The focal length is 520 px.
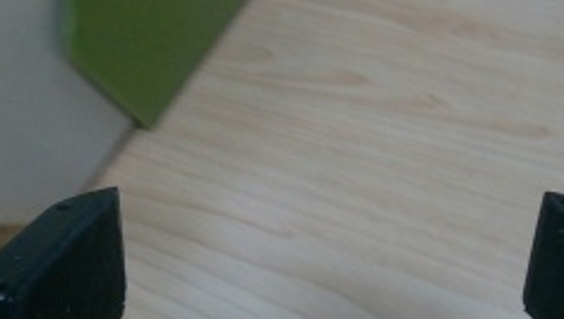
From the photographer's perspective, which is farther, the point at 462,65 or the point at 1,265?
the point at 462,65

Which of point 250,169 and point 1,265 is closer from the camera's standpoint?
point 1,265

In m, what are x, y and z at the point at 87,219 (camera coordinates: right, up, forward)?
(-0.030, -0.009, 0.080)

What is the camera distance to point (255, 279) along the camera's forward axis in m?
0.188

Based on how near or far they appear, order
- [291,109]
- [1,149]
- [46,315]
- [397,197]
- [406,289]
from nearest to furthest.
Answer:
1. [46,315]
2. [1,149]
3. [406,289]
4. [397,197]
5. [291,109]

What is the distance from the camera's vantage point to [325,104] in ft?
0.809

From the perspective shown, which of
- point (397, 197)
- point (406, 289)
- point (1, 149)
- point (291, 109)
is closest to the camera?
point (1, 149)

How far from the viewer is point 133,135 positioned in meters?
0.230

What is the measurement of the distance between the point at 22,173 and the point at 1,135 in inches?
0.76

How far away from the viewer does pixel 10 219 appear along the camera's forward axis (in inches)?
6.83

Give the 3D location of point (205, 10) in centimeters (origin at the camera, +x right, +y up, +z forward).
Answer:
(-3.6, 6.8, 24.6)

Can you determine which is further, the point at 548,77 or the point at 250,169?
the point at 548,77

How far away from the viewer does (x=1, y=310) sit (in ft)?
0.195

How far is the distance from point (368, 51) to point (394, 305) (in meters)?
0.139

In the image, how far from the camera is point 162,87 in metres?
0.228

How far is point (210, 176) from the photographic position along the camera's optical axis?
217 millimetres

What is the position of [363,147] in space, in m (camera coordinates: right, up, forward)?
(0.035, 0.005, 0.230)

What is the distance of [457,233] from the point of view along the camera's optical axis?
20.3 centimetres

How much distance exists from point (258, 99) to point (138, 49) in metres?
0.064

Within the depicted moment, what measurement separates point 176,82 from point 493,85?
15.1 cm

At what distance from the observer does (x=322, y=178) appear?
0.218m

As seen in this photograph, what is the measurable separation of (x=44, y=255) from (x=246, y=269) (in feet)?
0.415

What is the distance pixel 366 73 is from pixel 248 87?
0.058 m
